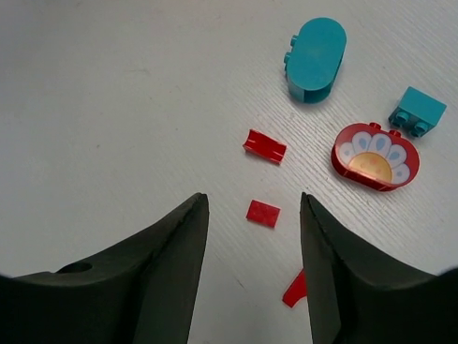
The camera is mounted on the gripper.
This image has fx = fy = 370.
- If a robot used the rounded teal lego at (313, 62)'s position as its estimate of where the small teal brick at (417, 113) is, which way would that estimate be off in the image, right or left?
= left
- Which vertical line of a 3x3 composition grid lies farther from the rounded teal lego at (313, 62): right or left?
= left
